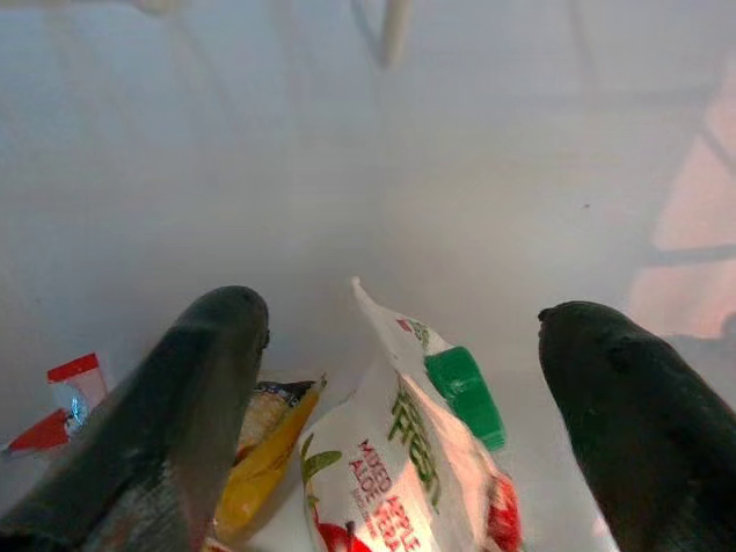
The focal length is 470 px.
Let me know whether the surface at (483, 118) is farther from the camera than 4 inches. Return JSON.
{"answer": true}
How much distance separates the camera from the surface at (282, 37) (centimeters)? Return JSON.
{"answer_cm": 15.2}
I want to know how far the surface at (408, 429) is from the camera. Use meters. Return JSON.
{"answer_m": 0.117}
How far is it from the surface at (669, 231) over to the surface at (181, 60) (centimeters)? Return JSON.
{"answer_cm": 19.6}
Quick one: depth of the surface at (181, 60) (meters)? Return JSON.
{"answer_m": 0.152}
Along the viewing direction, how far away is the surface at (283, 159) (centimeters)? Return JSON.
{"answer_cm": 16.7}
